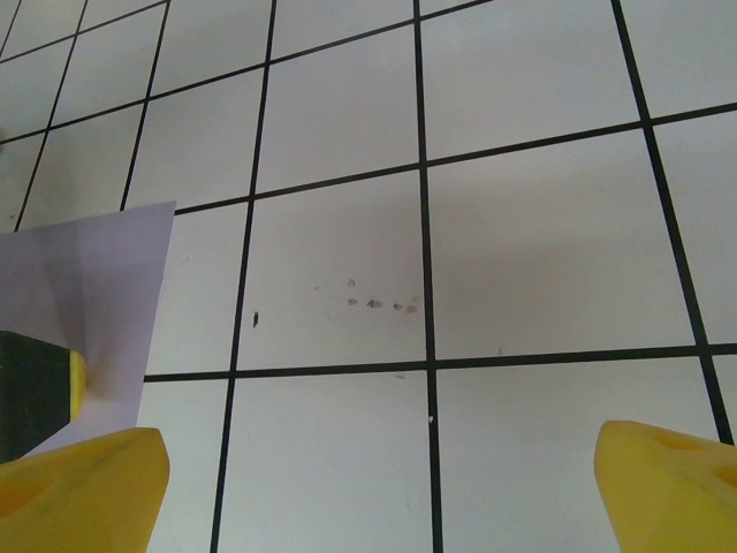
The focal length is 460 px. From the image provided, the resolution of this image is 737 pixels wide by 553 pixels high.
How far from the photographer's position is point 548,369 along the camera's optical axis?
0.178m

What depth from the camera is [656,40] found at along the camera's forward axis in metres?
0.209

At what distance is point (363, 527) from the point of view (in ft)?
0.594

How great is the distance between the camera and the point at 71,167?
0.329m

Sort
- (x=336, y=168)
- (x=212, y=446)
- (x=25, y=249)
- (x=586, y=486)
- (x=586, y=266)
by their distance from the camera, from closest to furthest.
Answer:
1. (x=586, y=486)
2. (x=586, y=266)
3. (x=212, y=446)
4. (x=336, y=168)
5. (x=25, y=249)

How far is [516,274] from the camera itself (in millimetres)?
195

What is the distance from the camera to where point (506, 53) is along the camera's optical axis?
235 mm

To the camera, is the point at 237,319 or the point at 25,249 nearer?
the point at 237,319

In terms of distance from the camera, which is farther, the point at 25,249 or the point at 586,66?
the point at 25,249

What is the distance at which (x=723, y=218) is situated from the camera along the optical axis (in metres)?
0.175

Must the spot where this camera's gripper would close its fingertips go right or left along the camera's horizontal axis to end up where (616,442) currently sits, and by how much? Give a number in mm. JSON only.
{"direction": "right", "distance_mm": 45}

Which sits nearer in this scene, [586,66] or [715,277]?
[715,277]

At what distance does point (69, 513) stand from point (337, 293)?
0.159 m

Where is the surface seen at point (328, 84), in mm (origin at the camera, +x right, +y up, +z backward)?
(-23, 117, -270)

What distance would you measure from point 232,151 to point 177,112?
0.219 ft

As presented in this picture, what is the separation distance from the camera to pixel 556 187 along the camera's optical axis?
202 mm

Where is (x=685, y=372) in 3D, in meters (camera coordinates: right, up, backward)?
(0.115, -0.033, -0.162)

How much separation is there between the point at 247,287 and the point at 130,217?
110 millimetres

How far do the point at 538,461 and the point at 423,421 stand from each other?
0.150 feet

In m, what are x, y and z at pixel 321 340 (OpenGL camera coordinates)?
(-0.022, -0.028, -0.215)

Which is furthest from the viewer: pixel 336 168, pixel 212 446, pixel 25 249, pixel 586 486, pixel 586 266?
pixel 25 249

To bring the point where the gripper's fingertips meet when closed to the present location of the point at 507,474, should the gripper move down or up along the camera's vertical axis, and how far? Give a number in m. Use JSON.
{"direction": "down", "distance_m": 0.038}

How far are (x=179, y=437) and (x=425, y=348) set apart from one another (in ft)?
0.427

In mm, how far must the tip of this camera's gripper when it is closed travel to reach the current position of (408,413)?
100

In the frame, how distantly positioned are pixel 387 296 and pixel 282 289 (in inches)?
2.22

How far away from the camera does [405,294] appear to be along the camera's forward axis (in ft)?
0.684

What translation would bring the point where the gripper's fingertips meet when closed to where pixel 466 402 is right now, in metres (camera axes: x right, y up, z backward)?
(0.038, -0.015, -0.091)
